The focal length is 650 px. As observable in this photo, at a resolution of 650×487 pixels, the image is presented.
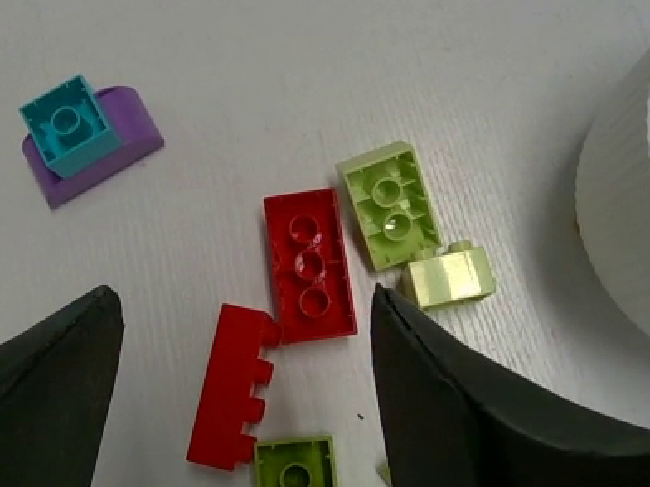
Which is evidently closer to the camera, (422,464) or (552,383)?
(422,464)

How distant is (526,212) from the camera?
30.1 centimetres

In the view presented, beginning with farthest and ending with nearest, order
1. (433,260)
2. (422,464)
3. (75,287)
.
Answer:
(75,287) > (433,260) > (422,464)

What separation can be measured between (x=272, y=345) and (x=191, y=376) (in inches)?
1.73

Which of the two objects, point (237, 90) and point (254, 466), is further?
point (237, 90)

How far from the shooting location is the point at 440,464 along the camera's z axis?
0.309ft

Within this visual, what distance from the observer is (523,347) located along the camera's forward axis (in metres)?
0.289

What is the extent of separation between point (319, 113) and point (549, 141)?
10.8 cm

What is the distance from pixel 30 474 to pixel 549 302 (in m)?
0.244

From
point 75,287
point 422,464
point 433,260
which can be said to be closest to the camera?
point 422,464

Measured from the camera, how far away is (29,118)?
276 millimetres

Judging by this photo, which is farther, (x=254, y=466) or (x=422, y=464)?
(x=254, y=466)

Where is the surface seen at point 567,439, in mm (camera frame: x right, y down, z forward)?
(25, 20, 70)

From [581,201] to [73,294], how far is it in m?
0.226

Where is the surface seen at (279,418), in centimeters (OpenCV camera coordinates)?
(-2.0, 7.6, 28.4)

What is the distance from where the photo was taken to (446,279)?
0.264 m

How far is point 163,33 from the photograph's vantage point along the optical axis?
32.4 cm

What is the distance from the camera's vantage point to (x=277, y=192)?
30.5 centimetres

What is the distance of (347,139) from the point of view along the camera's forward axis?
1.017 ft

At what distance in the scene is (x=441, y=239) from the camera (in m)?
0.299

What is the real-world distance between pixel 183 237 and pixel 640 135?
0.191 meters

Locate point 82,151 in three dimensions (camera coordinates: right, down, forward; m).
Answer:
(-0.106, -0.040, 0.274)
